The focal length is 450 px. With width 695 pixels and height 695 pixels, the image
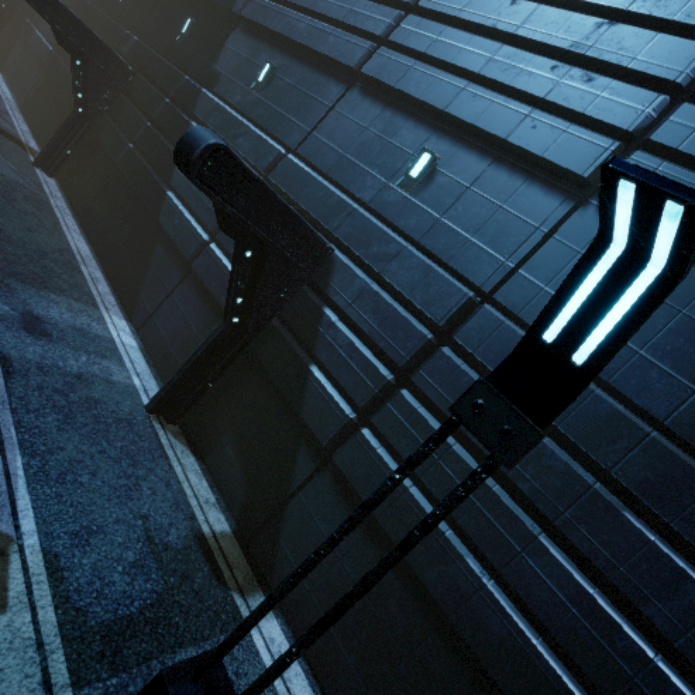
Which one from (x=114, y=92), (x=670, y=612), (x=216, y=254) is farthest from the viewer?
(x=114, y=92)

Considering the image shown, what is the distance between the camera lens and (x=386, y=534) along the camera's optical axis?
708cm

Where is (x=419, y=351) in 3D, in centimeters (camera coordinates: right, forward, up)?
(115, 760, -3)

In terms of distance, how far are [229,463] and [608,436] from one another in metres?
6.33

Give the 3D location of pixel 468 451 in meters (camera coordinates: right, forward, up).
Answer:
(1.77, 7.07, -1.51)

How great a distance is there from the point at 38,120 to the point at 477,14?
1877 centimetres

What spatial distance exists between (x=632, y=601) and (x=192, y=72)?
53.3ft

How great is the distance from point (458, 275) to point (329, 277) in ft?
7.90

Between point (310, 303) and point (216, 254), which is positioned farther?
point (216, 254)

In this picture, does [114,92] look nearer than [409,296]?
No

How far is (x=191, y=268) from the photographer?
1091cm

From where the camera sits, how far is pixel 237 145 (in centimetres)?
1107

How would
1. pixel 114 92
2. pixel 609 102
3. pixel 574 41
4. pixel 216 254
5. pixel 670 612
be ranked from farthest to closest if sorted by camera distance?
pixel 114 92 → pixel 216 254 → pixel 574 41 → pixel 609 102 → pixel 670 612

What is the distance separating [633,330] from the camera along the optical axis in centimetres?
198

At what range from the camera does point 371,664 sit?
6901mm

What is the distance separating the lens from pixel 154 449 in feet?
27.1

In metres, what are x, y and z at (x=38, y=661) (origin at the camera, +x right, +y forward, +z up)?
(-3.02, 4.41, -3.03)

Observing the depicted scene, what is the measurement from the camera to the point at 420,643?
6710mm

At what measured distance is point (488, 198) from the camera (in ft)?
26.2

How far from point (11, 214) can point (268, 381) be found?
27.6 ft

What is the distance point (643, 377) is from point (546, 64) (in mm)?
5632

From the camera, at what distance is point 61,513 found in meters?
5.74
